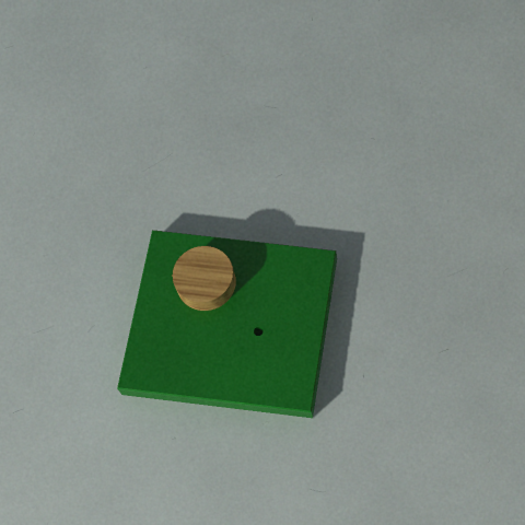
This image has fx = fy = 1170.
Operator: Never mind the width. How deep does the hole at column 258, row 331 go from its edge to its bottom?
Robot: 6 millimetres
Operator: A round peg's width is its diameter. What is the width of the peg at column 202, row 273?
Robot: 26 millimetres
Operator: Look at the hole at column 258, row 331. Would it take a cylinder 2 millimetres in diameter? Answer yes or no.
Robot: yes
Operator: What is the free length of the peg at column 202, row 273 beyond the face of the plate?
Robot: 11 millimetres
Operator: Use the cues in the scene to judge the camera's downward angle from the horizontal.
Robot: 67°
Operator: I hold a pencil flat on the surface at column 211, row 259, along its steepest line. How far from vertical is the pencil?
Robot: 90°
